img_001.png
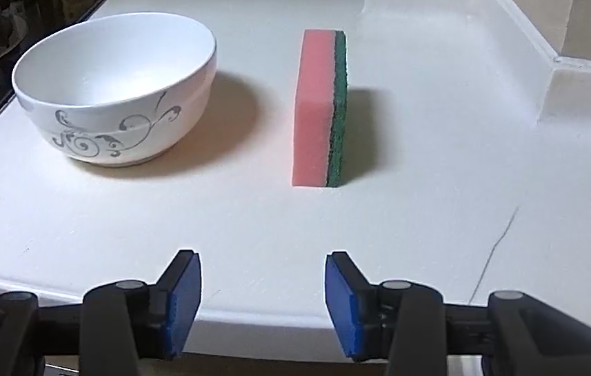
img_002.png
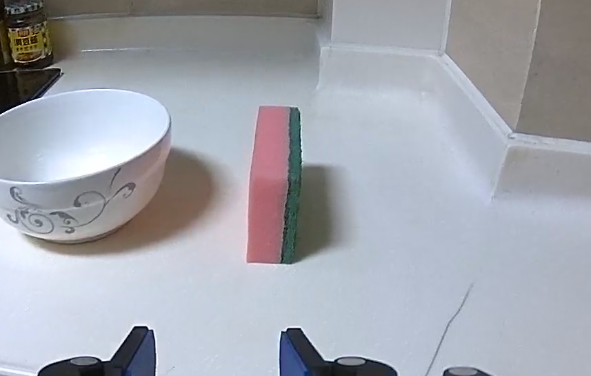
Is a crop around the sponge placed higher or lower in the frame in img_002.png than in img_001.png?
lower
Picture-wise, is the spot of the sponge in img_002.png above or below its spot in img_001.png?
below
